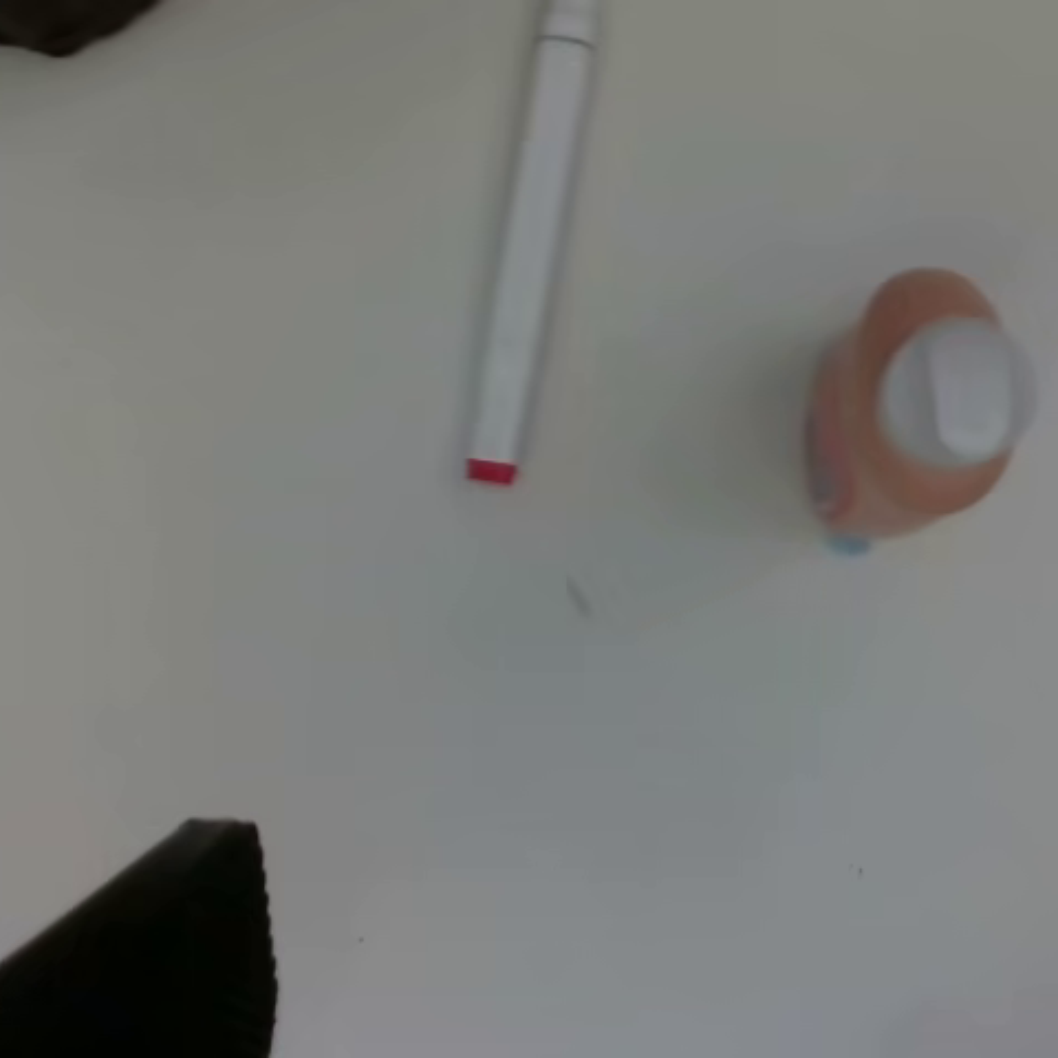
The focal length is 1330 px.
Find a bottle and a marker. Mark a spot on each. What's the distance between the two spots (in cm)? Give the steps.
Bottle: at (924, 397), depth ≈ 24.7 cm
Marker: at (527, 276), depth ≈ 34.8 cm
Offset in the image plane ≈ 9.2 cm
Depth offset = 34.8 - 24.7 = 10.1 cm
Total distance = sqrt(offset in the image plane^2 + depth offset^2) = sqrt(9.2^2 + 10.1^2) = 13.7 cm
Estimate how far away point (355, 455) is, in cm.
35.6
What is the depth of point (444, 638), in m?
0.354
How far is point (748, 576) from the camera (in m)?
0.354
